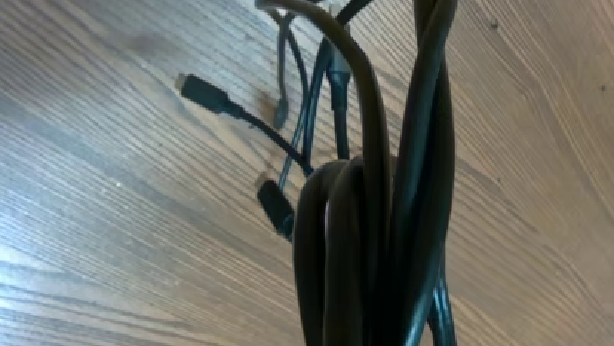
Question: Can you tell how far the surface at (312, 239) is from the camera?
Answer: approximately 81 millimeters

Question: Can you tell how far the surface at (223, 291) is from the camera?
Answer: approximately 435 millimeters

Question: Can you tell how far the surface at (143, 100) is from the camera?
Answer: approximately 359 millimeters

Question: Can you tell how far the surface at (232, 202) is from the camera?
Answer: approximately 407 millimeters

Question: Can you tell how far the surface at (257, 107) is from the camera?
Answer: approximately 386 millimeters

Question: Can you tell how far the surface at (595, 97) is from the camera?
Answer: approximately 503 millimeters

